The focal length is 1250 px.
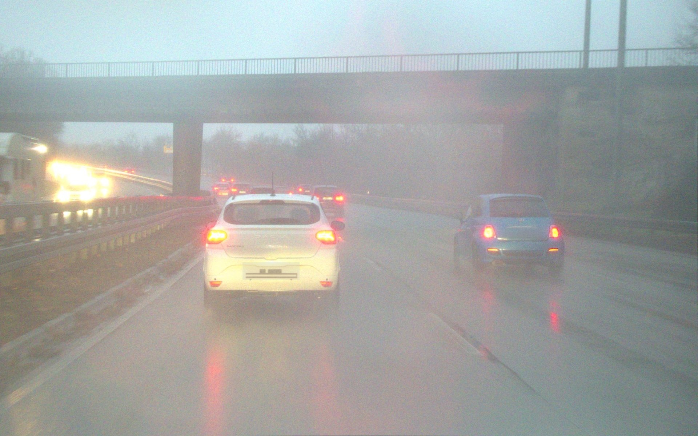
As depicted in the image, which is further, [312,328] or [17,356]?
[312,328]

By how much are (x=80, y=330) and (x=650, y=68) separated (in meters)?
38.3

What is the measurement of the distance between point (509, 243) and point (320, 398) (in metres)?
7.67

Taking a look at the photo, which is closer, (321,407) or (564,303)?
(321,407)

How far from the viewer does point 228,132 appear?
47.3 feet

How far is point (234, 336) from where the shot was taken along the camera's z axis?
1439 cm

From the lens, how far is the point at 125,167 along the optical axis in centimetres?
1256

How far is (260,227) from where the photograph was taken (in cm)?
1449

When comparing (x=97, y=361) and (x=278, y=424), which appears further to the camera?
(x=278, y=424)

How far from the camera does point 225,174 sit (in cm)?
1460

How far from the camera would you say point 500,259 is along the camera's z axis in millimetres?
21270

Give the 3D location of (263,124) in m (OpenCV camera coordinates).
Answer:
(-0.98, -1.04, 14.62)

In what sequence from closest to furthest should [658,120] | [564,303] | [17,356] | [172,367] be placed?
[17,356], [172,367], [564,303], [658,120]

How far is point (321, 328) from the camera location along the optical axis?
571 inches

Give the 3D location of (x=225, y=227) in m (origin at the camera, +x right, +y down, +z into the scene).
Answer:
(-1.42, 0.16, 14.56)

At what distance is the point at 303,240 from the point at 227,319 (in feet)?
4.19

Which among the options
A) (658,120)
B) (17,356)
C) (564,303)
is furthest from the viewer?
(658,120)

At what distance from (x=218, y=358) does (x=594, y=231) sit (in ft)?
29.4

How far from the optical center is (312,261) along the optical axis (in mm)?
14541

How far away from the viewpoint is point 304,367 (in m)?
14.5

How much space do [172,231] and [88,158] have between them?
2101mm

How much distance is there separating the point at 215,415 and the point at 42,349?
2.83 m

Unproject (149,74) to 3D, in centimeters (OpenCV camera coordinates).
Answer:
(-198, -139, 1254)
